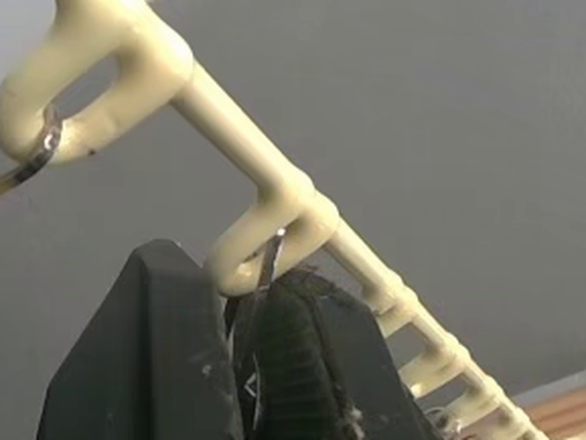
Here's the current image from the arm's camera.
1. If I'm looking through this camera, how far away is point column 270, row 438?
It's 0.074 m away.
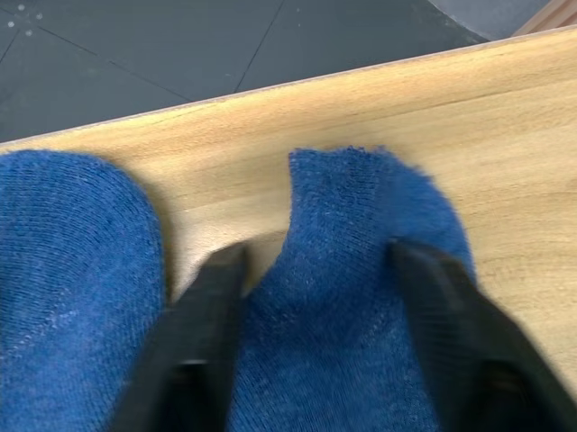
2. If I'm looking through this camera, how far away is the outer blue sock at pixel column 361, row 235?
It's 0.096 m away.
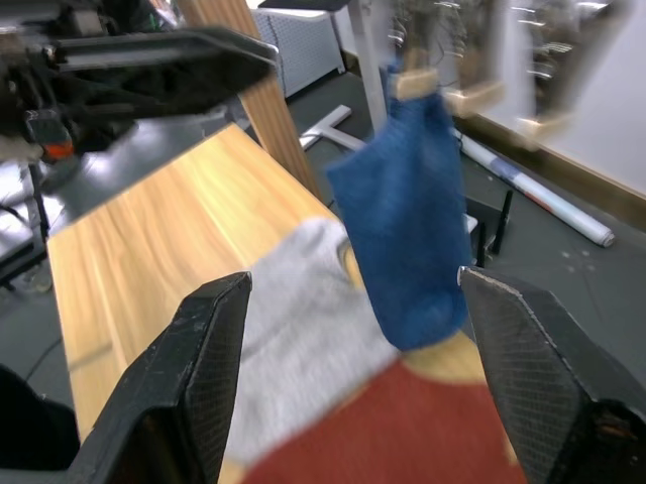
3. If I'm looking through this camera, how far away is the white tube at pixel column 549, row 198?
It's 1.050 m away.
